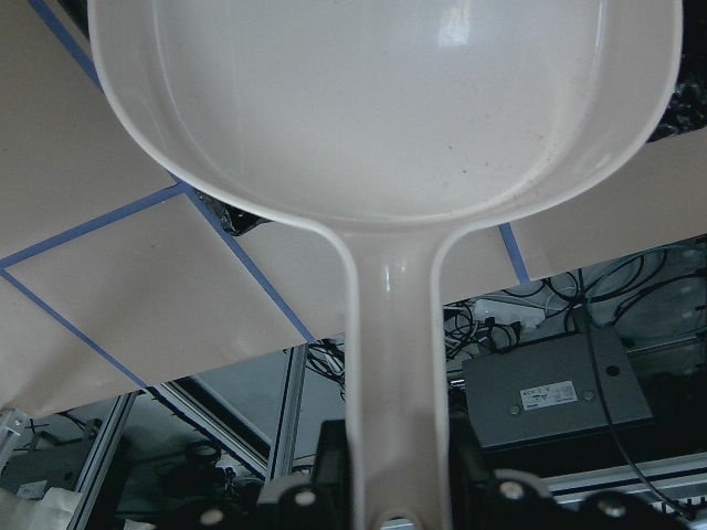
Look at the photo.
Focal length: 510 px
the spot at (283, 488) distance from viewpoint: 116 mm
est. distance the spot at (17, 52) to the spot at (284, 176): 314 mm
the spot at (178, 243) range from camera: 531 mm
